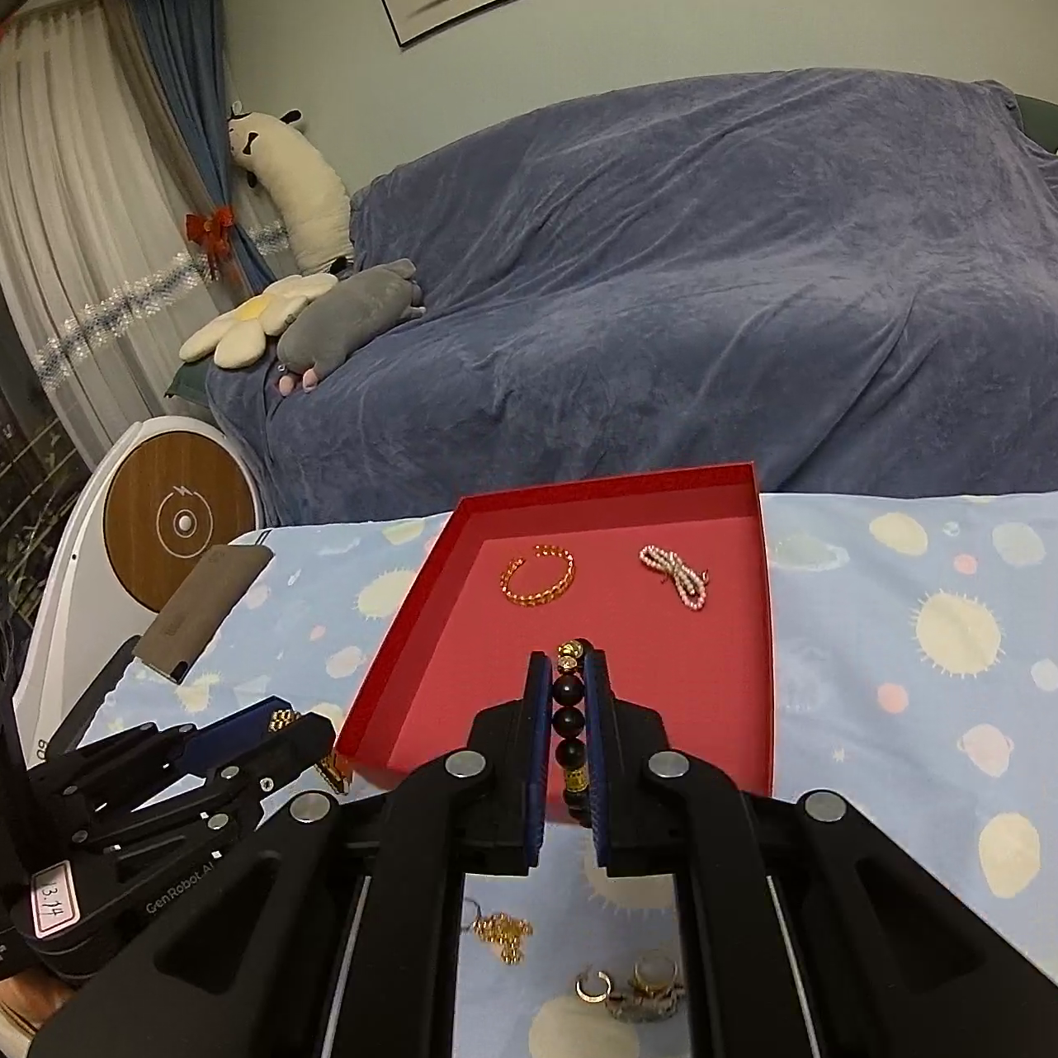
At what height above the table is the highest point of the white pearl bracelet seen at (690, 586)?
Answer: 1.6 cm.
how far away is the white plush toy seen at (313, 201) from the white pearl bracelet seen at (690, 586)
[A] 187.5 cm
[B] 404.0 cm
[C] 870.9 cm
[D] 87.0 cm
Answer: A
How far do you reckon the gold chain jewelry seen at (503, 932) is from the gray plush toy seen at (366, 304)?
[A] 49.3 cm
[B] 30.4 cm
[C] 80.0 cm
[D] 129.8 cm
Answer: D
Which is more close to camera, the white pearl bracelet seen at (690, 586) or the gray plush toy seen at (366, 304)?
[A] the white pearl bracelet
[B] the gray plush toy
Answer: A
